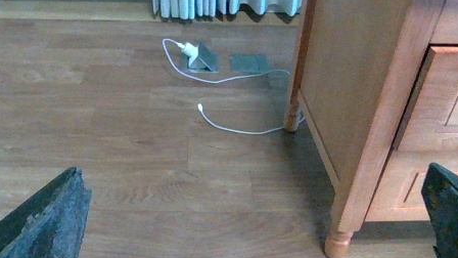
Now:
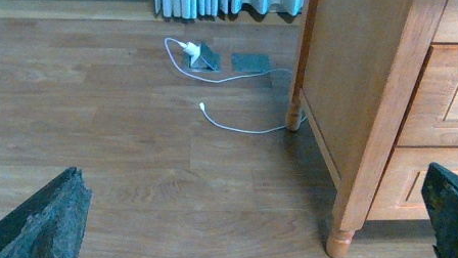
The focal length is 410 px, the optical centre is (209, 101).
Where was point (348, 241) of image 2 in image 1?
[346, 242]
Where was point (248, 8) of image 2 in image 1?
[246, 9]
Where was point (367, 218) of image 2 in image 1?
[365, 219]
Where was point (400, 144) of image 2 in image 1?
[400, 149]
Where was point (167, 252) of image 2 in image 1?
[165, 253]
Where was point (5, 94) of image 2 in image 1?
[3, 95]
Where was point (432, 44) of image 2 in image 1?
[431, 46]
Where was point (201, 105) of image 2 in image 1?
[199, 106]
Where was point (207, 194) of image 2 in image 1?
[205, 195]
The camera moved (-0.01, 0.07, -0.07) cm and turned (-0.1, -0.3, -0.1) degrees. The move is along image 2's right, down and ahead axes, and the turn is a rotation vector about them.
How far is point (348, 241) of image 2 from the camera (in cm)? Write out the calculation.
Match in image 1: (346, 242)
Lens distortion: small
With the camera's turn undone = (346, 242) rotated by (0.1, 0.3, 0.1) degrees = (348, 242)
Disparity in y = 242 - 241 = 1 px, too small to triangulate
Depth ≈ 65.6 cm
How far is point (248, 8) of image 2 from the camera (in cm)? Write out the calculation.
Match in image 1: (246, 9)
Lens distortion: small
With the camera's turn undone = (246, 9) rotated by (0.1, 0.3, 0.1) degrees = (248, 8)
Disparity in x = 248 - 248 = 0 px, too small to triangulate
Depth ≈ 159.5 cm
